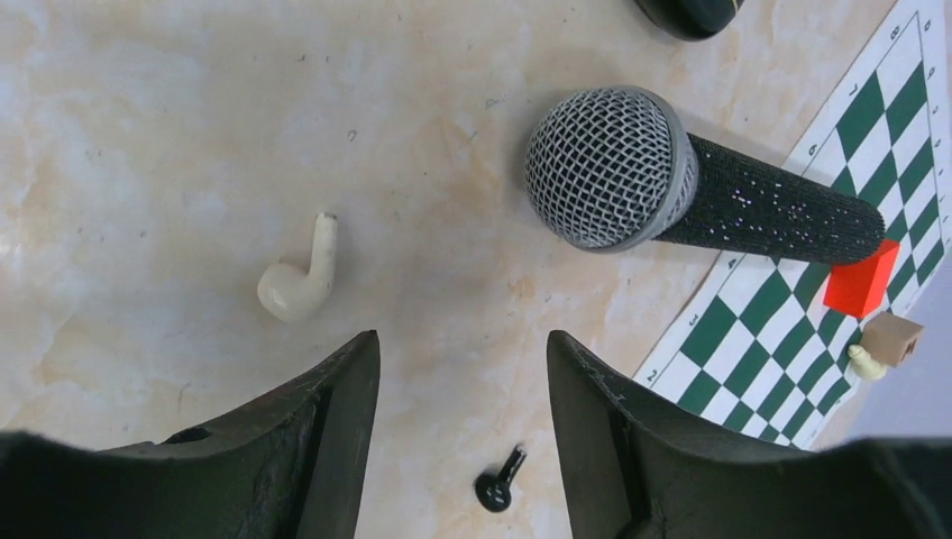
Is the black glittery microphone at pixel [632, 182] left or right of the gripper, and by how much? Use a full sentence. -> Laterally, the black glittery microphone at pixel [632, 182] lies away from the gripper tips by 4.6 cm to the right.
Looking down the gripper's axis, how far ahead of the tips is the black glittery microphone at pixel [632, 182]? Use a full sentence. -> Along the gripper's pointing direction, the black glittery microphone at pixel [632, 182] lies ahead of the fingertips by 2.3 cm.
